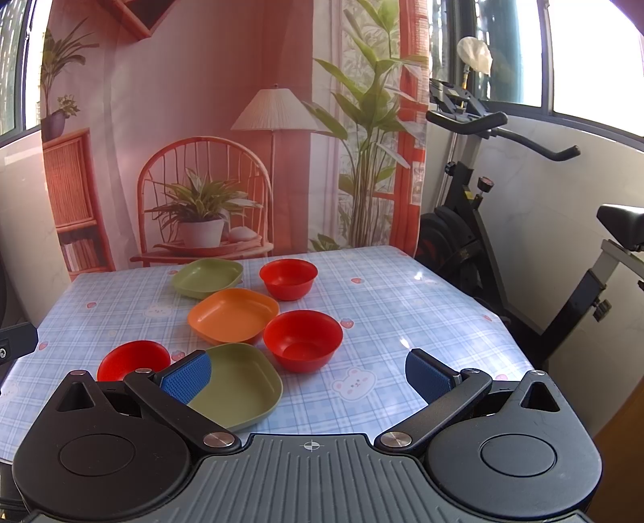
1 m: is the red bowl near (x=303, y=339) farther than that from the camera?
A. Yes
B. No
B
0.4 m: is the exercise bike near (x=479, y=227) farther than that from the camera?
A. No
B. Yes
B
0.9 m: is the table near (x=403, y=298) farther than that from the camera?
A. Yes
B. No
B
0.5 m: is pixel (x=202, y=206) farther than that from the camera?
A. Yes
B. No
A
